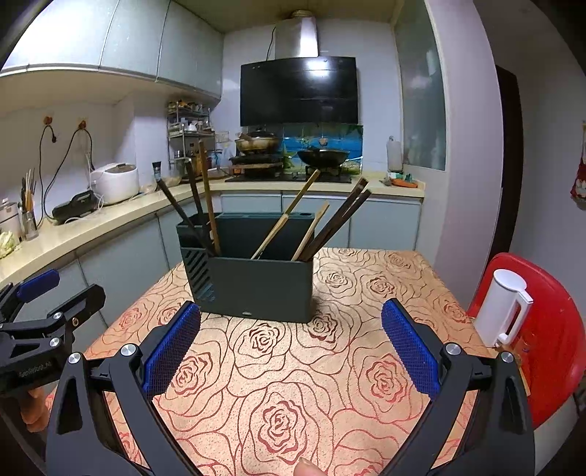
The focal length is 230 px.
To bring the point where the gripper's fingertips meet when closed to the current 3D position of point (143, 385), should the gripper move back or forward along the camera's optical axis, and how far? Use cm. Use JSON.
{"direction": "back", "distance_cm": 7.8}

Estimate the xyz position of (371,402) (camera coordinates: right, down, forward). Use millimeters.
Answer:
(94, 191, 202)

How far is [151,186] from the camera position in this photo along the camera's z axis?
112.2cm

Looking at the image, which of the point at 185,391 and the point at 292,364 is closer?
the point at 185,391

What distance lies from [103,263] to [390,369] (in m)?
0.852

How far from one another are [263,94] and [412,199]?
1214 millimetres

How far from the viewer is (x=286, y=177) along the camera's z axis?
1297 millimetres

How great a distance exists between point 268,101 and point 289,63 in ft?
1.101

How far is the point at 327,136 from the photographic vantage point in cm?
150.3

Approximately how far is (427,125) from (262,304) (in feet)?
3.793

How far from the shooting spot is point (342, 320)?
0.349m

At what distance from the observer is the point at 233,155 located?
1.654 m

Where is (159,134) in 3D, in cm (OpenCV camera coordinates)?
(-86.7, -69.4, 118.0)

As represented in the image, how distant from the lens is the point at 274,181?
3.959 feet

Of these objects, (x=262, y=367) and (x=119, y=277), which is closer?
(x=262, y=367)

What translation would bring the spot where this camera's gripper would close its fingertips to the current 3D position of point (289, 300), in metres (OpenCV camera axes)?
(-0.003, 0.055, 0.203)

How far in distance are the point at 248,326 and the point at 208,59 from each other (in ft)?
6.036

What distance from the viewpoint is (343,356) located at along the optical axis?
27.9 centimetres

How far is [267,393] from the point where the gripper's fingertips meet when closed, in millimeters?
179

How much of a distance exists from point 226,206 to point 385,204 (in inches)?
34.54

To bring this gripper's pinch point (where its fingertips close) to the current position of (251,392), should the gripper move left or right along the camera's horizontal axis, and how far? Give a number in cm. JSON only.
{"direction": "left", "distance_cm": 4.9}

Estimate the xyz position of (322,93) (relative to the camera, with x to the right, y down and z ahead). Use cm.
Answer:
(21.1, -99.8, 129.0)

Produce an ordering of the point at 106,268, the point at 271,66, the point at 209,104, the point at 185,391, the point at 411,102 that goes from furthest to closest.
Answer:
the point at 209,104 → the point at 271,66 → the point at 411,102 → the point at 106,268 → the point at 185,391

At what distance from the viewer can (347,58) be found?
1.140m

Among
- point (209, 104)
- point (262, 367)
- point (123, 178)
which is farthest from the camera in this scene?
point (209, 104)

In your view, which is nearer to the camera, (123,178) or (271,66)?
(123,178)

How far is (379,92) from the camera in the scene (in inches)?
50.83
